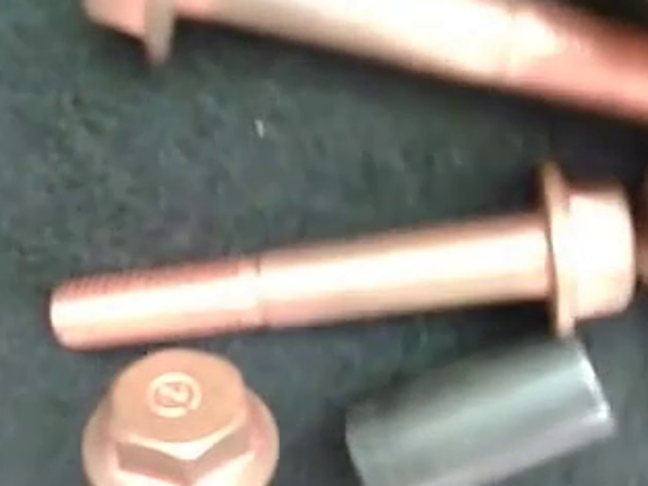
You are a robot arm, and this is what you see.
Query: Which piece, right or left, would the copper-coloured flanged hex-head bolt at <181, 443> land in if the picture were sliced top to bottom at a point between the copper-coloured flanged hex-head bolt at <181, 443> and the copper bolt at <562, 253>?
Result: Left
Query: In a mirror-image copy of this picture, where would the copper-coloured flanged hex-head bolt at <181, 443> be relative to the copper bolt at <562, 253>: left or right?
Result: Right
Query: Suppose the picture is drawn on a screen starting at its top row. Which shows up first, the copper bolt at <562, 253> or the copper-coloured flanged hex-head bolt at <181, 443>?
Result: The copper bolt
